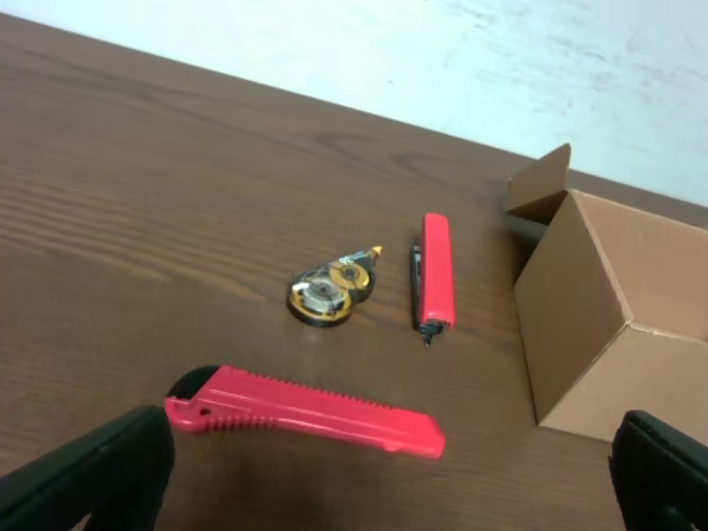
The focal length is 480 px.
1. from the fingertips, is the box located at (689, 356) under 20 inches away
Answer yes or no.
Yes
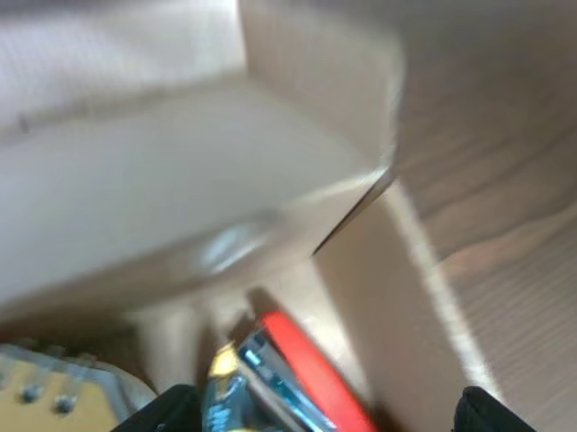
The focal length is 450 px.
2. from the fingertips, is the box located at (134, 153) under 9 inches away
Answer yes or no.
Yes
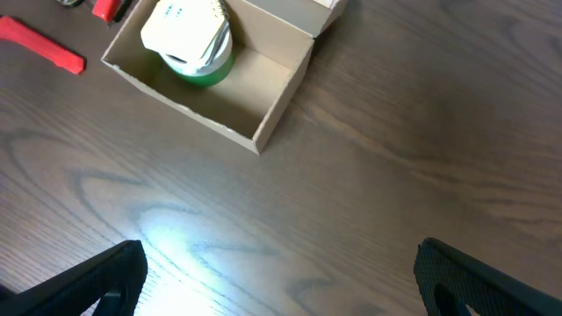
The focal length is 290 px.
3. from the fingertips, is the box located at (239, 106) under 6 inches away
Answer yes or no.
No
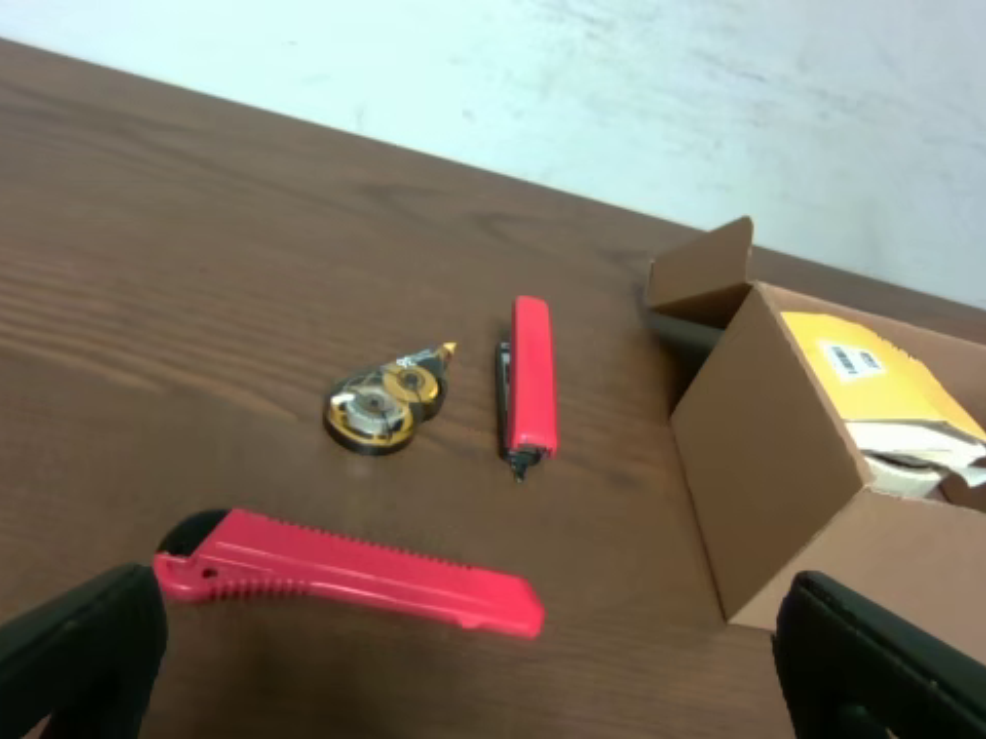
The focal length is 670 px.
4. from the fingertips, is the box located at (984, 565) under 5 inches away
Answer yes or no.
No
